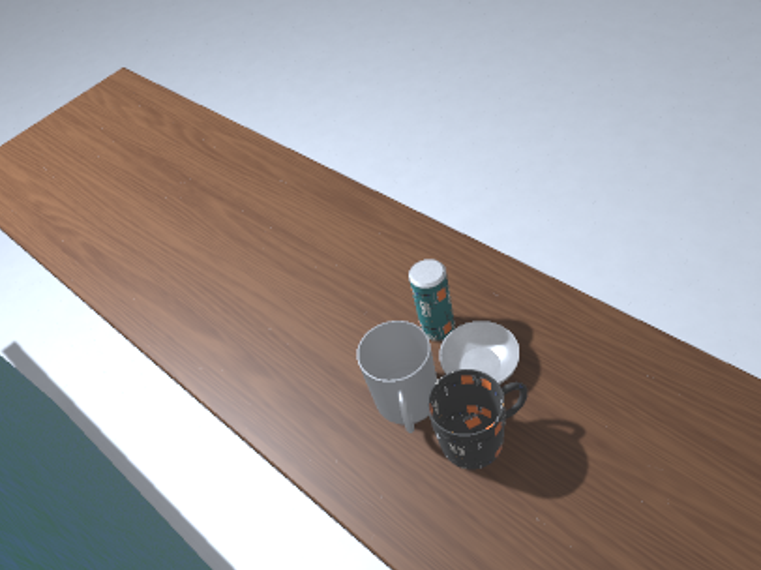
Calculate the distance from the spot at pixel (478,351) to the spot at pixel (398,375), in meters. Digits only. 0.13
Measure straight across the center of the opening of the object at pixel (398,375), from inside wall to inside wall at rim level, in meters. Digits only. 0.09
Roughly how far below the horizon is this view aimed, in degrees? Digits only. 48
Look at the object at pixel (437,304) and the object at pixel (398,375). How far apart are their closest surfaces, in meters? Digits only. 0.05
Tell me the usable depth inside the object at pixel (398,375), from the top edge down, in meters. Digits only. 0.11
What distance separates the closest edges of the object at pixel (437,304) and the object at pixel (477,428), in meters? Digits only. 0.13
